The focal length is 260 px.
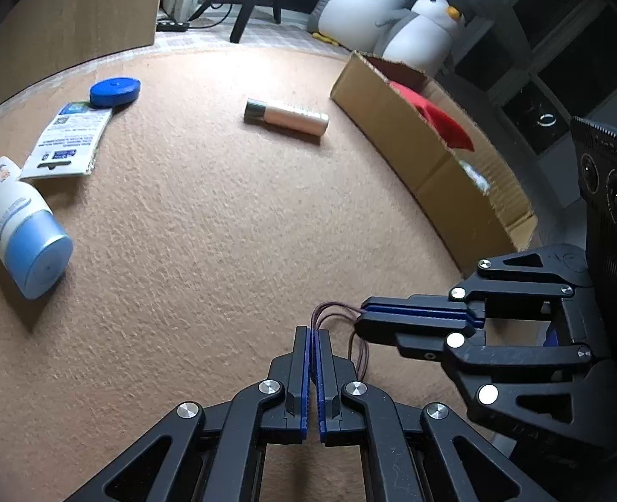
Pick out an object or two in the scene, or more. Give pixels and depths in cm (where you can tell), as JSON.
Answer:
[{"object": "blue disc", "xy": [115, 92]}, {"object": "beige tube", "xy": [287, 117], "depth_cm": 18.7}, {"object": "cardboard box", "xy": [417, 145], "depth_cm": 20.0}, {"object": "tan bench", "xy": [208, 248], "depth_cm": 13.0}, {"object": "blue-capped white bottle", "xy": [20, 226]}, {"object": "printed card", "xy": [69, 139]}]

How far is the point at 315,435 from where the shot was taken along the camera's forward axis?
0.108m

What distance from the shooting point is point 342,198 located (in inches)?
7.19

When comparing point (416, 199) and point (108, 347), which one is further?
point (416, 199)

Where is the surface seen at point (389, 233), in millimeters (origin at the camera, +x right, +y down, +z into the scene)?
(59, -13, 186)

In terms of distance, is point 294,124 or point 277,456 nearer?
point 277,456

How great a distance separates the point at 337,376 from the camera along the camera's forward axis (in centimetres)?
8.4

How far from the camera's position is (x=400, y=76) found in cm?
27.0

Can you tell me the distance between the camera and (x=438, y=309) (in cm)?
10.3

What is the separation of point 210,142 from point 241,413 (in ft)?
0.537

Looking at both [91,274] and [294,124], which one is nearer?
[91,274]

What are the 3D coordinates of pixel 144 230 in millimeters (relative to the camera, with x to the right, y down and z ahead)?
(-87, -12, 120)

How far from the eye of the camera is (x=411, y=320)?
0.335ft

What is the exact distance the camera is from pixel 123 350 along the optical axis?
0.300 ft

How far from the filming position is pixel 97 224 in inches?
4.28

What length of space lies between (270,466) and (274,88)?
0.292m

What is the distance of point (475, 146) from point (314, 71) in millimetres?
231

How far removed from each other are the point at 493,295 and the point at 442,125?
0.657 ft
